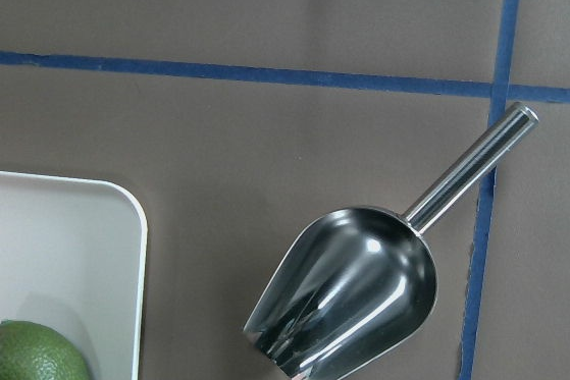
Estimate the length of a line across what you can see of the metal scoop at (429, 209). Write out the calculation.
True size ≈ 23.3 cm
Edge pixels: (276, 363), (530, 110)
Size in the image = √((530 - 276)² + (363 - 110)²) = 359 px
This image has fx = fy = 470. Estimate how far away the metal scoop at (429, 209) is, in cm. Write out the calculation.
Depth = focal length · true size / size in the image = 470 · 23.3 / 359 = 30.5 cm
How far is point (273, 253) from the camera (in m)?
0.35
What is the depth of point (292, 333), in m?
0.33
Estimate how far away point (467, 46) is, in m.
0.32
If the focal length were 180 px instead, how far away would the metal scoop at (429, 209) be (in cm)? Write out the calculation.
Depth = focal length · true size / size in the image = 180 · 23.3 / 359 = 11.7 cm
